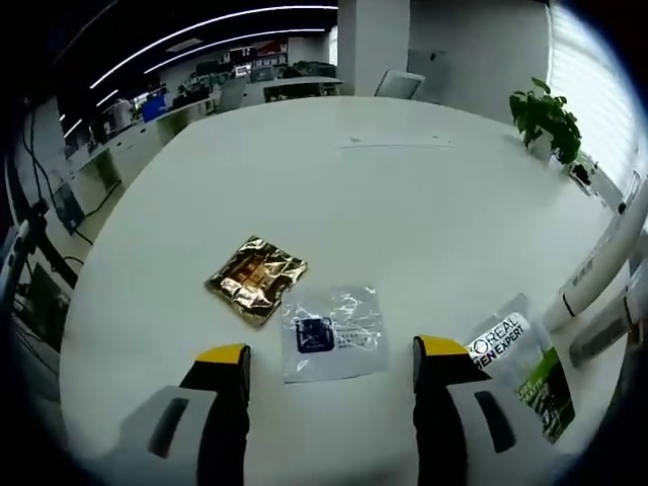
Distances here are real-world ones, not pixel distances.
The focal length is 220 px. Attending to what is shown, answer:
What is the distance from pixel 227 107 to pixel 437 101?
274.7 cm

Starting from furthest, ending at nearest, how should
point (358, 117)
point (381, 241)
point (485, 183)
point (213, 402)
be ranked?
1. point (358, 117)
2. point (485, 183)
3. point (381, 241)
4. point (213, 402)

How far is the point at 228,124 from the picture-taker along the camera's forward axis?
50.9 cm

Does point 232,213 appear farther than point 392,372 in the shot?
Yes

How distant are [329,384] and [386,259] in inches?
4.09

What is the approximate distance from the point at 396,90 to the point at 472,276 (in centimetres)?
115.6

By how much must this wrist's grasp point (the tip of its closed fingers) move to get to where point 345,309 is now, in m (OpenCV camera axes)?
(0.014, -0.005, 0.015)

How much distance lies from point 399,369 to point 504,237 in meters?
0.192

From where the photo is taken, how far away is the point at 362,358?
115 millimetres

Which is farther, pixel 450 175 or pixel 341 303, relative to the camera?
pixel 450 175

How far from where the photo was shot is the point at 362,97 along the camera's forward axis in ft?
2.472

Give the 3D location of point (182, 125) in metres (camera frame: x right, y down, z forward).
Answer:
(-1.781, -1.425, 1.862)

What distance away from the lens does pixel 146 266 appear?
0.532ft

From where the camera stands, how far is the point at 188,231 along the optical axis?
19.6 centimetres

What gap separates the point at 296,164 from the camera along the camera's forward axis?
0.284 meters

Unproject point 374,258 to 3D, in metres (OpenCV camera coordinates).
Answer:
(0.036, 0.013, 0.169)

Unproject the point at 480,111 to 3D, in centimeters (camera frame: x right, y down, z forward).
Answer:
(185.1, -159.1, 175.4)

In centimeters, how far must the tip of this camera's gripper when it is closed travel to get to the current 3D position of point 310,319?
1.4

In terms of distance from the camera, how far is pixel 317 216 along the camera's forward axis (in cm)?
20.6

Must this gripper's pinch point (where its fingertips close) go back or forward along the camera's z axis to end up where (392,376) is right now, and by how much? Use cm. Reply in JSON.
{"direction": "back", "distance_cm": 1.8}

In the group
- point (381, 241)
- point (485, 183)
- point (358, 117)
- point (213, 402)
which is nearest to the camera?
point (213, 402)

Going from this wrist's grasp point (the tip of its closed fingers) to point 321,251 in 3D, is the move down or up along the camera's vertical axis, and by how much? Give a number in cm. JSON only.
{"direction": "up", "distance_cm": 4.3}

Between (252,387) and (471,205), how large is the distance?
28.6cm

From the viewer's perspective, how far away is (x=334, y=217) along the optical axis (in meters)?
0.204

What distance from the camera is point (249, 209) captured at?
8.54 inches

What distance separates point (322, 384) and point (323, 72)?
4.111 m

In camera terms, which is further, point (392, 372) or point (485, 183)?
point (485, 183)
